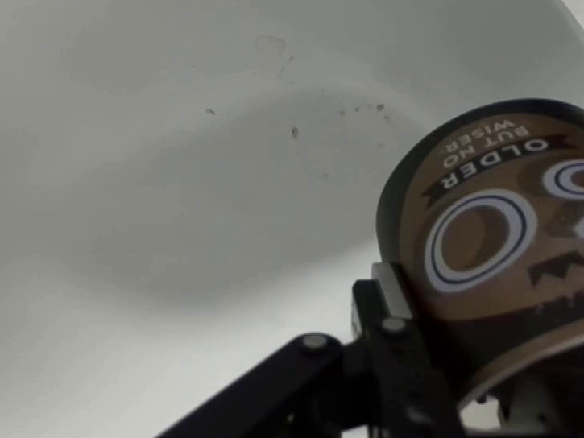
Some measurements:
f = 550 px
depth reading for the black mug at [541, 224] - 0.122 m
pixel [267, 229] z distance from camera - 0.295 m
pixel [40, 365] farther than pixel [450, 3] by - 0.153 m
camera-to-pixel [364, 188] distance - 0.274 m
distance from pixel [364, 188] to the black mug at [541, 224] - 0.154 m
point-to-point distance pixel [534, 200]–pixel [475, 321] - 0.033 m
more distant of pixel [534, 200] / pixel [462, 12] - pixel [462, 12]
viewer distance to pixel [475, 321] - 0.117 m
